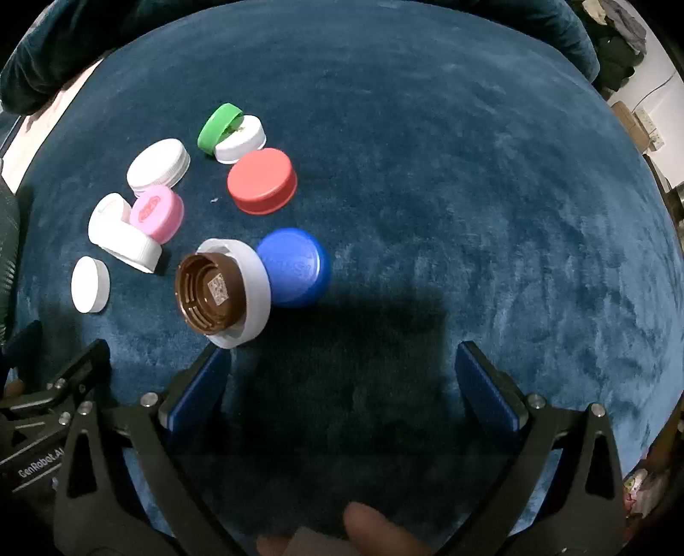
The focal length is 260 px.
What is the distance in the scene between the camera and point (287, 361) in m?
0.12

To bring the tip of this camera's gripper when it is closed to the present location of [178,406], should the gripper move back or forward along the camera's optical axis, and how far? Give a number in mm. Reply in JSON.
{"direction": "back", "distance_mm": 66}

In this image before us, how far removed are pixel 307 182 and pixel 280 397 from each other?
0.404 feet

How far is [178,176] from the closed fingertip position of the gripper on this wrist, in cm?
15.2

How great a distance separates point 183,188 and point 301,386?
0.14m

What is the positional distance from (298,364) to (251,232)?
0.07 m

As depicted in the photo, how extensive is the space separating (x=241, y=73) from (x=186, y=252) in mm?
216

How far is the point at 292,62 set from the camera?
0.21m

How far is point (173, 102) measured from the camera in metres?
0.17

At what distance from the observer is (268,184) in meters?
0.13

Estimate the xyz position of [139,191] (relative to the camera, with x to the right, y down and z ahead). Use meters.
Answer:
(-0.131, -0.059, 0.125)

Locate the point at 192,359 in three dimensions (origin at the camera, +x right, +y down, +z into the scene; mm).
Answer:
(-73, 37, 110)

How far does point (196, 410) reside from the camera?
0.07 m

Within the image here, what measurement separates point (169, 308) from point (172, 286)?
12mm

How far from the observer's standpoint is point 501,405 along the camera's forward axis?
6.8 centimetres

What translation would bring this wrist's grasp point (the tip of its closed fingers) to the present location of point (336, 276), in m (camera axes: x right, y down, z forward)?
(-0.004, -0.040, 0.006)

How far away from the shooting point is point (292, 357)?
4.65 inches

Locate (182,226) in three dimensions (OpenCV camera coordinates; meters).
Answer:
(-0.093, -0.033, 0.130)

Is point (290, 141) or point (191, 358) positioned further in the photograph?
point (290, 141)

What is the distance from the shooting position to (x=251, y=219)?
0.453ft

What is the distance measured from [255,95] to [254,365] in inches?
8.69

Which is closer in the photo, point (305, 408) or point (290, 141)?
point (305, 408)

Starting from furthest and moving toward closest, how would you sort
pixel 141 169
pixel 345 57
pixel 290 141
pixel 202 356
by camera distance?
pixel 345 57
pixel 290 141
pixel 141 169
pixel 202 356

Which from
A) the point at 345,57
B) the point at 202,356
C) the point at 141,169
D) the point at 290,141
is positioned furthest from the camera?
the point at 345,57

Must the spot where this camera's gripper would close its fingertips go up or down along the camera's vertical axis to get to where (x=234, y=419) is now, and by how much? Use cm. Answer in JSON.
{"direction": "down", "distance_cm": 2.7}

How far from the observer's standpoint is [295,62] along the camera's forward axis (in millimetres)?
215
